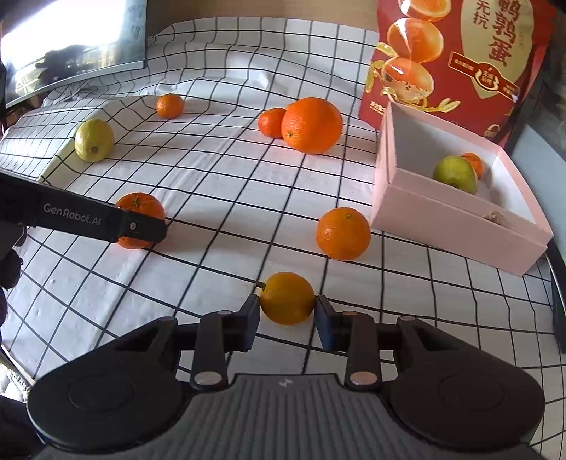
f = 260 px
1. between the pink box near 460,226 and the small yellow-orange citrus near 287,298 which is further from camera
pink box
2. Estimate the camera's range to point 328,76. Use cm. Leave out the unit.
40.2
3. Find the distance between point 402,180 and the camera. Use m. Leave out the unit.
0.196
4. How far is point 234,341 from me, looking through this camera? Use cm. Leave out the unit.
9.8
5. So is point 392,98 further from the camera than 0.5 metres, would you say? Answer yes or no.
no
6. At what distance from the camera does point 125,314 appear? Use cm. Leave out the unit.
16.4
